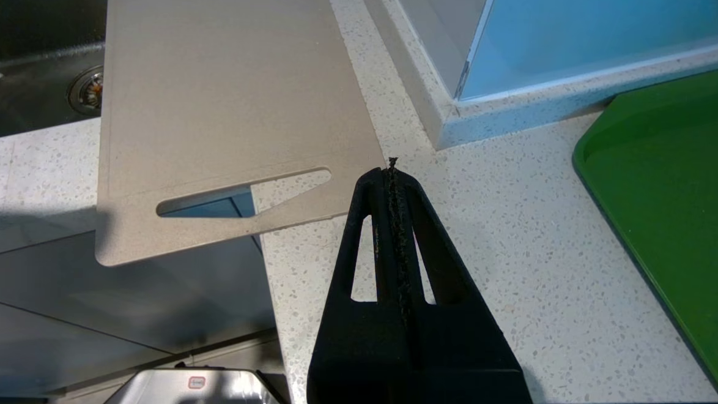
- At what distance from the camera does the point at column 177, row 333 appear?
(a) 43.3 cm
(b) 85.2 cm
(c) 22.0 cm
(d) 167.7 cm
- b
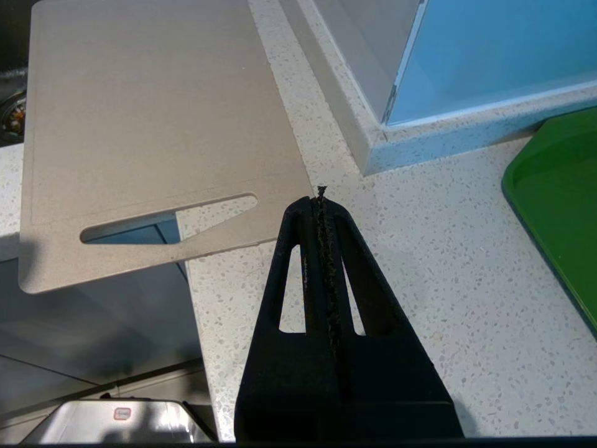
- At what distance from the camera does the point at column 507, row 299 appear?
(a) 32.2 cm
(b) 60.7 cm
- a
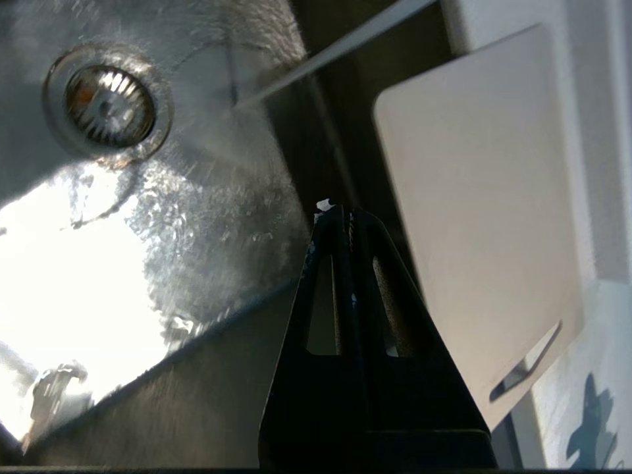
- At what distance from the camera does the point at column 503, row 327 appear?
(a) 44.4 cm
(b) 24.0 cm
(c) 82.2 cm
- a
